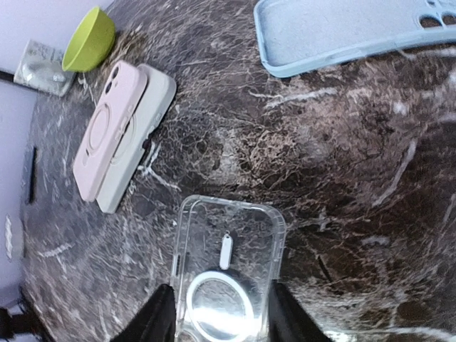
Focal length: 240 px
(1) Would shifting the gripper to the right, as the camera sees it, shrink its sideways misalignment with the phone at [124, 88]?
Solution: no
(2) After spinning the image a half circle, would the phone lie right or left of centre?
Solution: right
